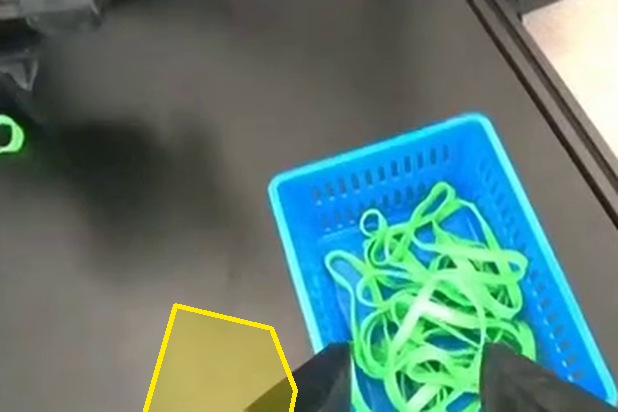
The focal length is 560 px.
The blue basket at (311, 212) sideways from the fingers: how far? 4.1 centimetres left
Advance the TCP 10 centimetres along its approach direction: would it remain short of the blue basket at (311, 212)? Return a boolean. true
